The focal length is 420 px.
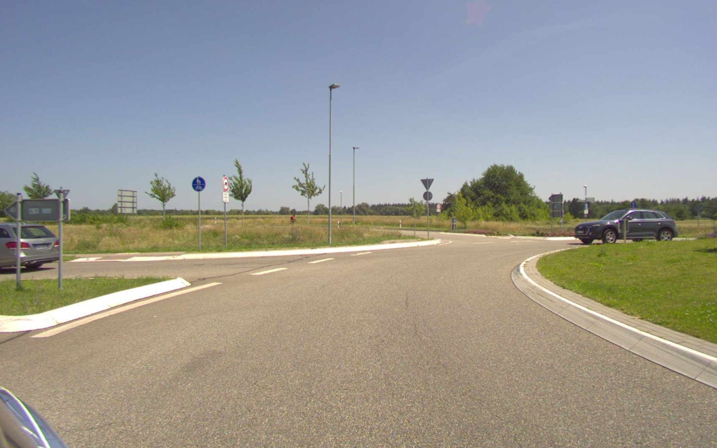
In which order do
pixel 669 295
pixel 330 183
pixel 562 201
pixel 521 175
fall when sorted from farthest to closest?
pixel 521 175 > pixel 562 201 > pixel 330 183 > pixel 669 295

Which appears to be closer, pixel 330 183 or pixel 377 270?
pixel 377 270

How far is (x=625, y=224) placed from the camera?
16.6 m

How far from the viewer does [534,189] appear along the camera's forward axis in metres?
73.8

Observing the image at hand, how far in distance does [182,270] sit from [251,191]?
3411cm

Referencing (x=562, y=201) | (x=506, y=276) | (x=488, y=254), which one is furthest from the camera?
(x=562, y=201)

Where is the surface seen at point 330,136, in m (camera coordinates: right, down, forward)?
(-1.51, -4.59, 22.36)

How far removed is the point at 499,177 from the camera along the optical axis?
2918 inches

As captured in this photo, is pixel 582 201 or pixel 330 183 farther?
pixel 582 201

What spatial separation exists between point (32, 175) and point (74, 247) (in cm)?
5345

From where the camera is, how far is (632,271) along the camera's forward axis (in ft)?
26.9

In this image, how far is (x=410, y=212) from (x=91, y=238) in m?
56.0

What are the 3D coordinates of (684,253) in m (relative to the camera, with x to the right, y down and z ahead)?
(7.43, 0.65, 9.43)

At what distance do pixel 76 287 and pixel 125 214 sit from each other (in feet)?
183

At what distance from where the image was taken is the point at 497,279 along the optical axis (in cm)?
922

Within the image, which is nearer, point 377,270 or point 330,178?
point 377,270

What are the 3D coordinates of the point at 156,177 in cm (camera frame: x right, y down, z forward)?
(-2414, -541, 5021)

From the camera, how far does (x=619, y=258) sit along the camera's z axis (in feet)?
33.5

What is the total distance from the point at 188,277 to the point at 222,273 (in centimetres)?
97

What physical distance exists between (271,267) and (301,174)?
82.4ft

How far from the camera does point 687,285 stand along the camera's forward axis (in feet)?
21.5

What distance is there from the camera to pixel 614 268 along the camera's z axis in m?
8.83

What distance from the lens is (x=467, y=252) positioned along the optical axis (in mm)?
16527
